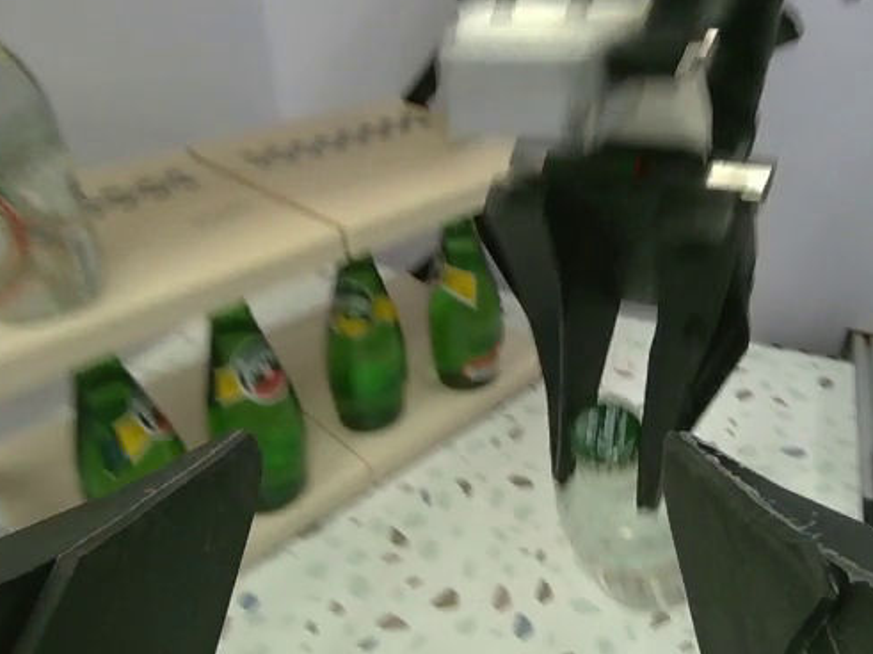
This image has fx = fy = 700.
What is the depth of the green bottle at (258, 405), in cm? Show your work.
Real size ≈ 6.0 cm
Edge pixels: (209, 428), (291, 391)
Apparent size = √((291 − 209)² + (428 − 391)²) = 90 px
Distance = focal length × real size ÷ apparent size = 700 × 6.0 ÷ 90 = 46.7 cm
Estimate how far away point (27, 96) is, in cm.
32.5
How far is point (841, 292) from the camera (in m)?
0.755
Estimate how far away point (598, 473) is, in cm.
25.4
